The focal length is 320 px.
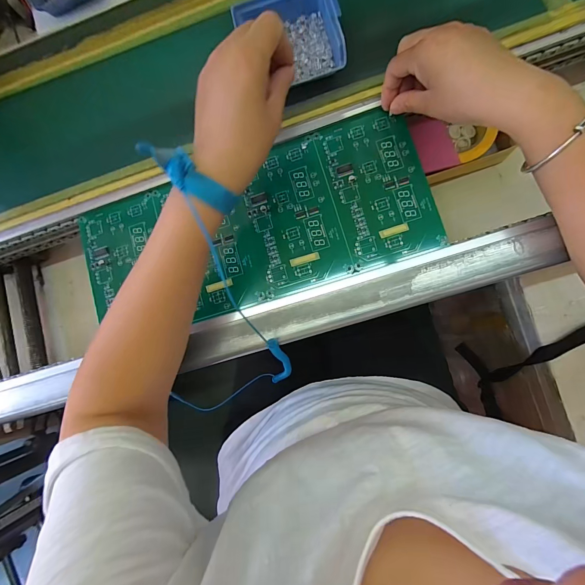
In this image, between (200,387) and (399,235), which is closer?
(399,235)

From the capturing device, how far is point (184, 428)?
0.499 m

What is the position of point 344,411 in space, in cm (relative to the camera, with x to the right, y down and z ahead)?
(5.8, 13.3, 35.9)

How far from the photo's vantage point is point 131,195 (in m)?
0.395

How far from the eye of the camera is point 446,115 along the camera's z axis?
299 millimetres

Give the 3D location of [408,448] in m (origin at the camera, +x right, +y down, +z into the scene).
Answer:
(0.100, 0.135, 0.278)

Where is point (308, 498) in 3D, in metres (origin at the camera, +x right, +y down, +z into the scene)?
(0.012, 0.157, 0.244)

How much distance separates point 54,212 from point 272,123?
0.314m

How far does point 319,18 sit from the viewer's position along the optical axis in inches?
14.14

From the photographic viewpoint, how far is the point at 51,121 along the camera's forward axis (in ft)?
1.569

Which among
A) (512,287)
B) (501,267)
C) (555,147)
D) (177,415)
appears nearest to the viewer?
(555,147)

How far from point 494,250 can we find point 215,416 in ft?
1.524

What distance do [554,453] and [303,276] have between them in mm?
253

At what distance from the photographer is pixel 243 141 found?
9.86 inches

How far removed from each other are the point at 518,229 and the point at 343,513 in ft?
1.011

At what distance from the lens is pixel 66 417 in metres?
0.268

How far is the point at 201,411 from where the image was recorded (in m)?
0.516

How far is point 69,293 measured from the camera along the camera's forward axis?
0.513 metres

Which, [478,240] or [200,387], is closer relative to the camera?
[478,240]

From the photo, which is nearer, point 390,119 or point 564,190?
point 564,190

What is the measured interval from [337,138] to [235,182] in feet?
0.568

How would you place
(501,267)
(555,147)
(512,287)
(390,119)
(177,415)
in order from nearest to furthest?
1. (555,147)
2. (501,267)
3. (390,119)
4. (177,415)
5. (512,287)

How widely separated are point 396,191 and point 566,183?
145mm
